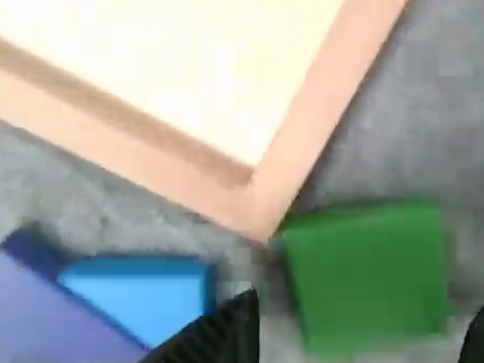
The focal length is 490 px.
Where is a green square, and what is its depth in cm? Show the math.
Pixel: (369, 272)
Edges: (356, 203), (382, 348)
Size in pixels = √((382 − 356)² + (348 − 203)²) = 147 px
Actual size ≈ 3.4 cm
Depth = focal length × actual size ÷ size in pixels = 490 × 3.4 ÷ 147 = 11.3 cm
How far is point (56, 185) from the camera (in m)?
0.112
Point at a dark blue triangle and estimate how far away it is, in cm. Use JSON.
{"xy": [23, 316], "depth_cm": 11.6}
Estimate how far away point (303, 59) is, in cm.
9.7
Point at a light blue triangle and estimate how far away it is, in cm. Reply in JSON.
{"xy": [140, 295], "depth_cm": 11.4}
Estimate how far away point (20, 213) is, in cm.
11.6
